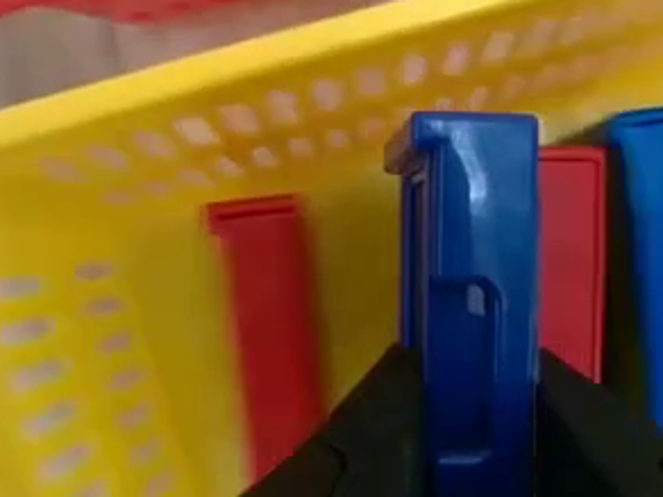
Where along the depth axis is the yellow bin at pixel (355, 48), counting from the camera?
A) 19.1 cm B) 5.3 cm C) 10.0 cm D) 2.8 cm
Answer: C
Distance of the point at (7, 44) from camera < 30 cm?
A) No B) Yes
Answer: B
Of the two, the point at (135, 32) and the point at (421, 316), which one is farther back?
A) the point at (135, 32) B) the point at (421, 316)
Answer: A
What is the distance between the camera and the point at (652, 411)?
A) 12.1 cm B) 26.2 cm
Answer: A
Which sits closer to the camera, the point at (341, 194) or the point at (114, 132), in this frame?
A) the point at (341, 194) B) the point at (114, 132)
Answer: B
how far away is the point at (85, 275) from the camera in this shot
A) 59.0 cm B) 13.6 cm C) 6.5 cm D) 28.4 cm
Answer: B
